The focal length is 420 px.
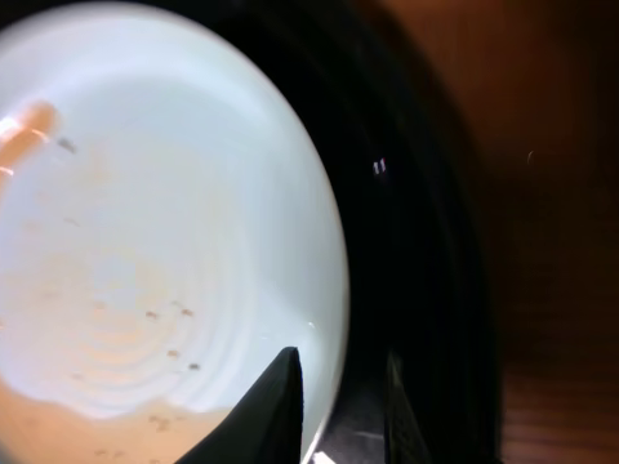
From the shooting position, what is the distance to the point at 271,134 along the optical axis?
13.8cm

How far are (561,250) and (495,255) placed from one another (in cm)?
1.8

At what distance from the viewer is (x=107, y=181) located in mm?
155

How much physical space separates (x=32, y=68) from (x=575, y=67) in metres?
0.190

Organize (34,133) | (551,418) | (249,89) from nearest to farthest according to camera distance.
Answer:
(551,418), (249,89), (34,133)

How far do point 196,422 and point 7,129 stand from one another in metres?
0.134

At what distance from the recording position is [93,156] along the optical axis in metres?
0.157

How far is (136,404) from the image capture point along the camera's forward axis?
14.9cm

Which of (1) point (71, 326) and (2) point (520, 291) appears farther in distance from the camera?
(1) point (71, 326)

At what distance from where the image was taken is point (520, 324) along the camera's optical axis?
0.116 meters

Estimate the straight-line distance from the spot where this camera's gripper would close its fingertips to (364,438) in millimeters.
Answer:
43

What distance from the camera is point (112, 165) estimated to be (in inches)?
6.08

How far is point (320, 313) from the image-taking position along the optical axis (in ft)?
0.430

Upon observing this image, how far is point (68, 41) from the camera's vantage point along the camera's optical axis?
0.160m

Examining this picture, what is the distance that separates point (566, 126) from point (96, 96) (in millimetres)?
159

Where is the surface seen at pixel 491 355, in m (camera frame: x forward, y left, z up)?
(0.117, -0.053, -0.036)

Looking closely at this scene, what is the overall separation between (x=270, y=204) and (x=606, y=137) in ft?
0.333

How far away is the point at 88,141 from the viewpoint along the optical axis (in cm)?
15.8

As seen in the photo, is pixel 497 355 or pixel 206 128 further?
pixel 206 128

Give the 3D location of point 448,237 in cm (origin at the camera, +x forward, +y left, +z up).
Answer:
(12.1, -4.1, -0.2)

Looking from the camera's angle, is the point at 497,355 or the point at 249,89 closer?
the point at 497,355

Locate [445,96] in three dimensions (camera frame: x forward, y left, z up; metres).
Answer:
(0.126, -0.042, 0.042)

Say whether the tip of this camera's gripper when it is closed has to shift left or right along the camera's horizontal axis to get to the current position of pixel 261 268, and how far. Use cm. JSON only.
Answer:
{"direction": "left", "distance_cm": 2.2}

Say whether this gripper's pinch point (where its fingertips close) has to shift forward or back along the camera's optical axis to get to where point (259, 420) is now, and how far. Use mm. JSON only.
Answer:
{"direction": "back", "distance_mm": 32}

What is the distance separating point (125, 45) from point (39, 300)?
99mm

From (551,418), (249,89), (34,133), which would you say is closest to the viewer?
(551,418)

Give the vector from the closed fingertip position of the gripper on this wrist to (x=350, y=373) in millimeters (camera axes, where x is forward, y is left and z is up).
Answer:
(33, -6, -9)
